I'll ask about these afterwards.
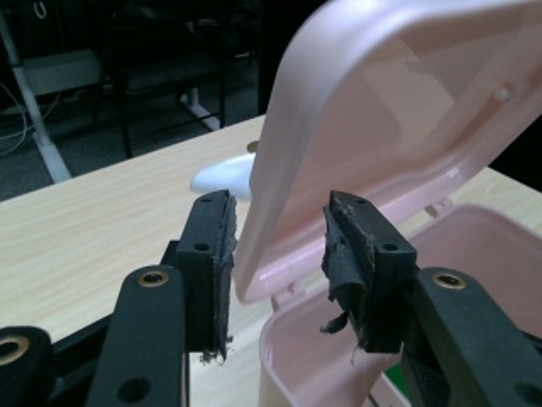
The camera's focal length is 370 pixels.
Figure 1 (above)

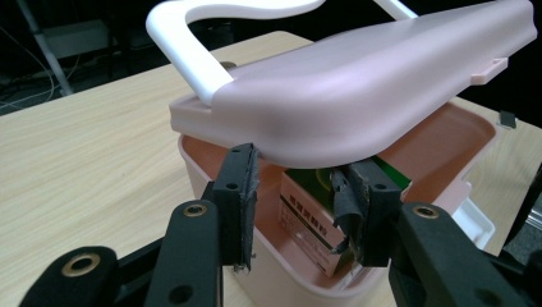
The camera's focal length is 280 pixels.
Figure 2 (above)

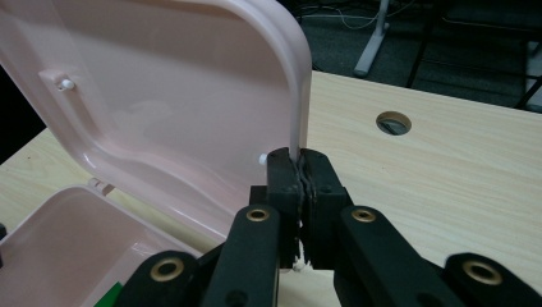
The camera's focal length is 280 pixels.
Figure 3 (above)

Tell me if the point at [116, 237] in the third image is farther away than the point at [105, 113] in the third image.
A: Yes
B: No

A: Yes

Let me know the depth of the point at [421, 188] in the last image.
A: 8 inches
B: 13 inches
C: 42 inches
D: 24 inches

B: 13 inches

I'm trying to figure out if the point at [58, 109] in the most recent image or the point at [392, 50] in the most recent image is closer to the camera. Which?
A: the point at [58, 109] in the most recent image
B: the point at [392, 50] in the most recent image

A: the point at [58, 109] in the most recent image

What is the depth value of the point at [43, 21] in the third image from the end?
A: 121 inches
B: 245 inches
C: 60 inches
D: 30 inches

C: 60 inches

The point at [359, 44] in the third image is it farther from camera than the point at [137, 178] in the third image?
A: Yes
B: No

A: Yes

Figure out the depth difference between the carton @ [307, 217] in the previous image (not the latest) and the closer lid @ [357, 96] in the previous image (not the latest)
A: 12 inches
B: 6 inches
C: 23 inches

B: 6 inches

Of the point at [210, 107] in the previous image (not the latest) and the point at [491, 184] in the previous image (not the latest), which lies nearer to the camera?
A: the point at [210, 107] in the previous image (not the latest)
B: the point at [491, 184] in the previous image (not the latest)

A: the point at [210, 107] in the previous image (not the latest)

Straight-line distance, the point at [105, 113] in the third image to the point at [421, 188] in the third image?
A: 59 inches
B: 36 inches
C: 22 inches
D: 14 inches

D: 14 inches

